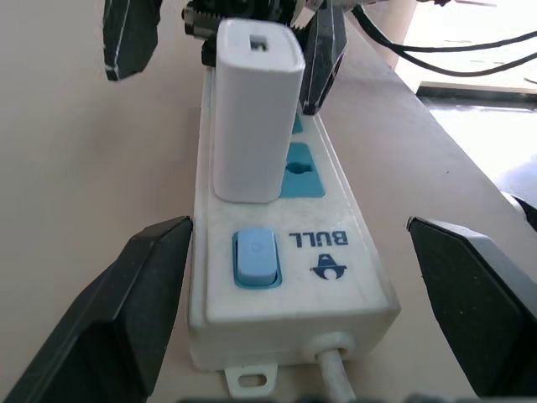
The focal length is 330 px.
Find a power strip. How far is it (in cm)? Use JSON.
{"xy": [335, 276], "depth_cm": 9.4}
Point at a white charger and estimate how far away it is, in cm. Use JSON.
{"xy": [254, 108], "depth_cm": 9.0}
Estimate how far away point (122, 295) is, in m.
0.061
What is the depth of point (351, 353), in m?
0.100
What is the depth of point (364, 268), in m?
0.096
